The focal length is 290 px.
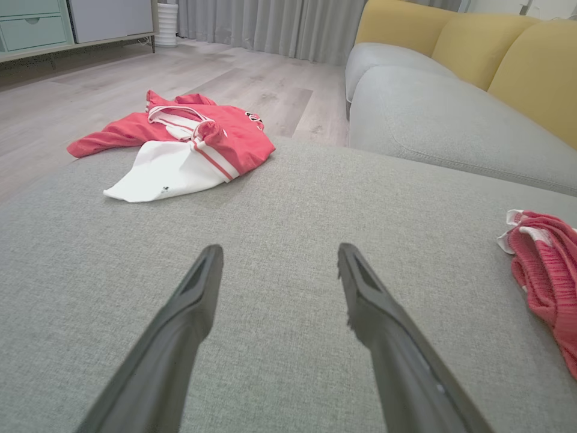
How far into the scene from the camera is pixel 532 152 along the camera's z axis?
66.0cm

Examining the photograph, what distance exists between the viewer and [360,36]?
2578 mm

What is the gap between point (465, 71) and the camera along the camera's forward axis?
67.02 inches

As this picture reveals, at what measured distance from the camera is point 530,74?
116.4cm

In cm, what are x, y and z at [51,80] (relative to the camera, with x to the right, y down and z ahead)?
(-140.9, -81.0, 168.2)

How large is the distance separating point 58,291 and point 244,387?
0.148 m

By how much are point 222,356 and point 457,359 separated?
15.6 centimetres

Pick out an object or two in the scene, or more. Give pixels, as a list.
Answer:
- garment (240, 146)

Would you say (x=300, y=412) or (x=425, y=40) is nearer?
(x=300, y=412)

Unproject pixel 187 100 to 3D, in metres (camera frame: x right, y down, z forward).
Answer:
(-0.172, -0.197, 0.500)

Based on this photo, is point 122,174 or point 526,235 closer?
point 526,235

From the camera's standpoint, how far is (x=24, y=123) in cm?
120.4

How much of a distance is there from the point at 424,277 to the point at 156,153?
12.05 inches

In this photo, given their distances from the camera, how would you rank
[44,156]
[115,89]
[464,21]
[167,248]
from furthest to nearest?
[464,21] → [115,89] → [44,156] → [167,248]

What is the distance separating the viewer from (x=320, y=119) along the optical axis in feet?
5.807

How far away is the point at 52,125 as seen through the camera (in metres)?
1.220

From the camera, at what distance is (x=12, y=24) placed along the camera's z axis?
1407mm

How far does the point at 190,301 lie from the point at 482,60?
1987 mm
